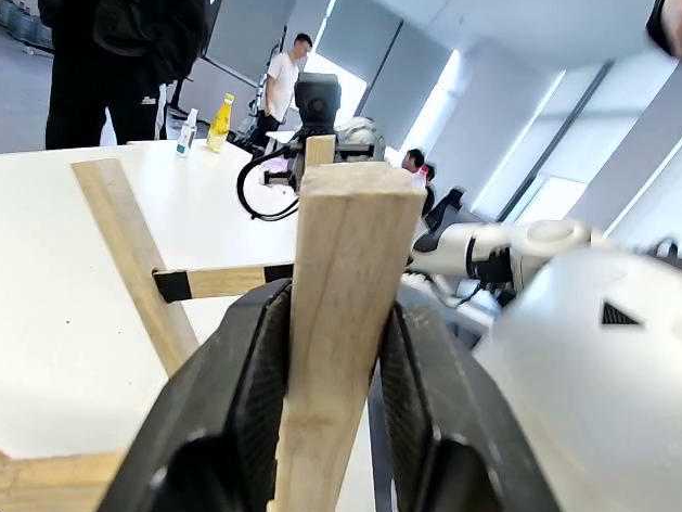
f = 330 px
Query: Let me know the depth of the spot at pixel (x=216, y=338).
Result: 0.065m.
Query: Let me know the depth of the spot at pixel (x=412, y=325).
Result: 0.071m.
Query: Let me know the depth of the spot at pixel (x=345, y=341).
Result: 0.082m.
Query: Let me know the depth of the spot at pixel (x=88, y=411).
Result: 0.271m.
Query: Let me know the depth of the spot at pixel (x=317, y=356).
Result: 0.083m.
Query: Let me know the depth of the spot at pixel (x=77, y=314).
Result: 0.352m.
